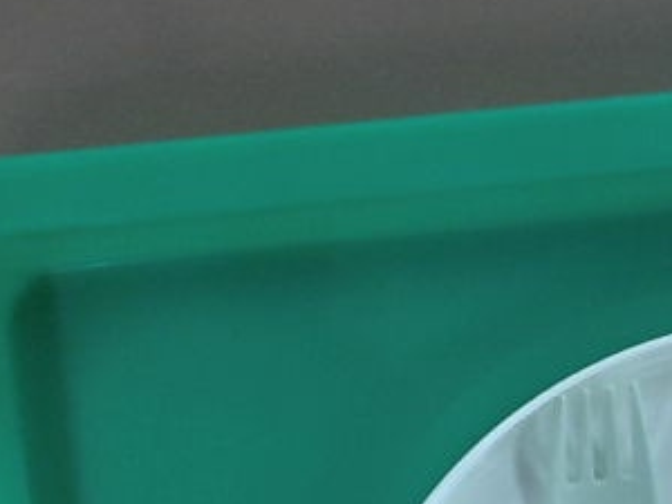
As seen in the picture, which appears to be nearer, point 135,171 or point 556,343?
point 135,171

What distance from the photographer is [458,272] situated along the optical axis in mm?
229

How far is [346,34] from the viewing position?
0.228 m

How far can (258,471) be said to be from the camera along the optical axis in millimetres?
235

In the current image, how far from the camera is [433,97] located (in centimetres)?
22.9

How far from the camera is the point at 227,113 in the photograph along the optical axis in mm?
231

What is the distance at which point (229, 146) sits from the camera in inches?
7.71

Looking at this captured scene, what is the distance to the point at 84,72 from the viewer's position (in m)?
0.232

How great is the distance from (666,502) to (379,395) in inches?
2.66

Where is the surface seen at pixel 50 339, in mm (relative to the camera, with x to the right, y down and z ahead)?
(-60, 19, 233)

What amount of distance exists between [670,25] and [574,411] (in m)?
0.088

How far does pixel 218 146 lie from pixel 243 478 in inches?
3.14

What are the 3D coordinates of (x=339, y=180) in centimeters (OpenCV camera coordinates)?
(0.1, -1.3, 19.5)

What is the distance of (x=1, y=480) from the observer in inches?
9.05

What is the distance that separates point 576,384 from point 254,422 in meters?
0.071

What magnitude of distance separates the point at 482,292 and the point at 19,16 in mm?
116

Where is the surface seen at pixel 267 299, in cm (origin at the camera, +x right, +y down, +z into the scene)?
(-1.5, 1.0, 23.2)

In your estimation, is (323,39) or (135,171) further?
(323,39)

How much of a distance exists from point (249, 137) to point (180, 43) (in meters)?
0.046

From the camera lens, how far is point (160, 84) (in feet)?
0.759

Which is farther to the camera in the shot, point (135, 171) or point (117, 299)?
point (117, 299)
